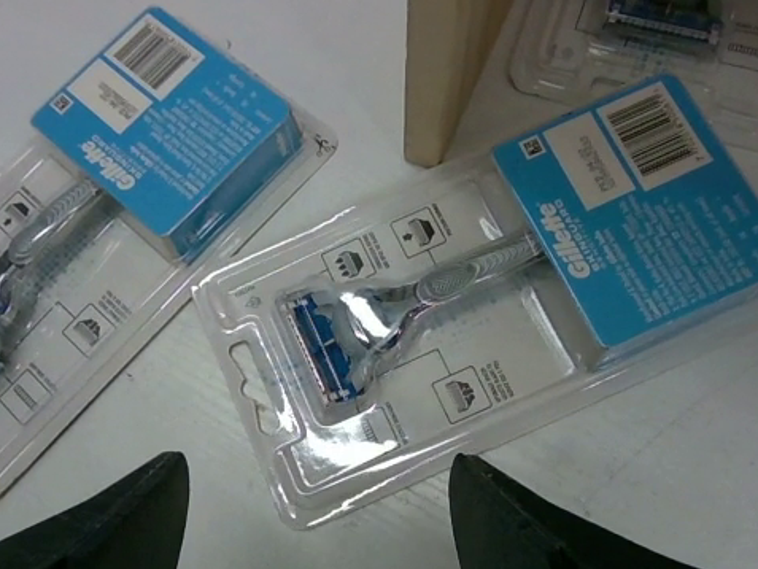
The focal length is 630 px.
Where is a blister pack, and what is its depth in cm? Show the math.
Pixel: (522, 282)
Edges: (239, 408), (744, 183)
Size in the image = sqrt((744 - 239)^2 + (408 - 183)^2) = 553 px
Physical size: about 18.6 cm
Distance = focal length * physical size / size in the image = 630 * 18.6 / 553 = 21.2 cm
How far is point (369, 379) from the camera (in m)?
0.220
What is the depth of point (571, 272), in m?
0.203
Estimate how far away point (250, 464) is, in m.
0.222
